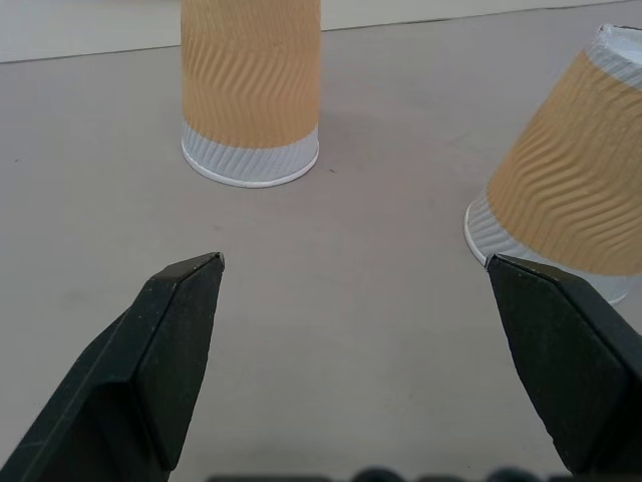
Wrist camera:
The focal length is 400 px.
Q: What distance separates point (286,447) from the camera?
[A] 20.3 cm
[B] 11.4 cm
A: [B] 11.4 cm
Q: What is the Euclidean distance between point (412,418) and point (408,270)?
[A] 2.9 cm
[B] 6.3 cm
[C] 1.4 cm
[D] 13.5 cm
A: [B] 6.3 cm
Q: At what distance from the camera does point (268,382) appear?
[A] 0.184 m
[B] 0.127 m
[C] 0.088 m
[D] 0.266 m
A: [B] 0.127 m
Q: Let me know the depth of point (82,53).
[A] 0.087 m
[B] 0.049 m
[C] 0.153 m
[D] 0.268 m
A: [D] 0.268 m
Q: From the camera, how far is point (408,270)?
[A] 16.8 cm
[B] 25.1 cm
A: [A] 16.8 cm
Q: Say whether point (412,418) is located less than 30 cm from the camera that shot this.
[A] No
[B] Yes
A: [B] Yes
